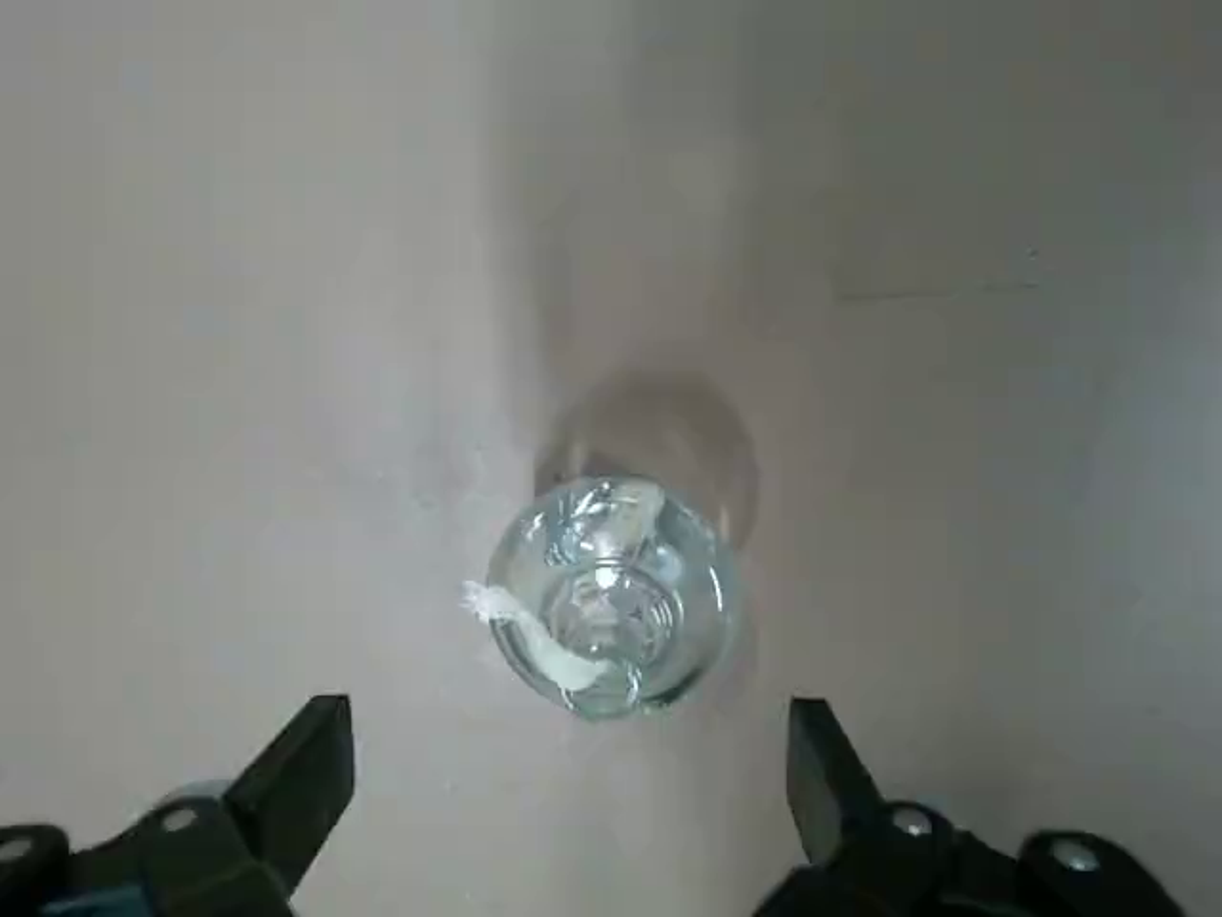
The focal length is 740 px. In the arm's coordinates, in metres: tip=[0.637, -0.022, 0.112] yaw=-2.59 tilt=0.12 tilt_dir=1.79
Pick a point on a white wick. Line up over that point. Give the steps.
White wick: at (554, 660)
Spot straight below the gripper: (589, 634)
Offset right in the image ≈ -0.008 m
Offset up in the image ≈ -0.003 m
Image right, in the arm's axes = (cos(yaw), sin(yaw)) = (cos(-2.59), sin(-2.59)) = (-0.852, -0.524)
Image up, in the arm's axes = (-sin(yaw), cos(yaw)) = (0.524, -0.852)
Move = offset right × image right + offset up × image up = -0.008 × (-0.852, -0.524) + (-0.003) × (0.524, -0.852) = (0.005, 0.007) m
New position = tip + move = (0.637, -0.022) + (0.005, 0.007) = (0.642, -0.015) m
Length of the move = √(0.005² + 0.007²) = 0.009 m
Lined up already (within 0.02 m)? 0.009 < 0.02, so yes
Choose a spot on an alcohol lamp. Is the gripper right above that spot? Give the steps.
Alcohol lamp: at (611, 602)
Spot straight below the gripper: (589, 634)
Offset right in the image ≈ 0.006 m
Offset up in the image ≈ 0.001 m
Image right, in the arm's axes = (cos(yaw), sin(yaw)) = (cos(-2.59), sin(-2.59)) = (-0.852, -0.524)
Image up, in the arm's axes = (-sin(yaw), cos(yaw)) = (0.524, -0.852)
Move = offset right × image right + offset up × image up = 0.006 × (-0.852, -0.524) + 0.001 × (0.524, -0.852) = (-0.005, -0.004) m
New position = tip + move = (0.637, -0.022) + (-0.005, -0.004) = (0.632, -0.026) m
Length of the move = √((-0.005)² + (-0.004)²) = 0.006 m
Lined up (within 0.02 m)? 0.006 < 0.02, so yes
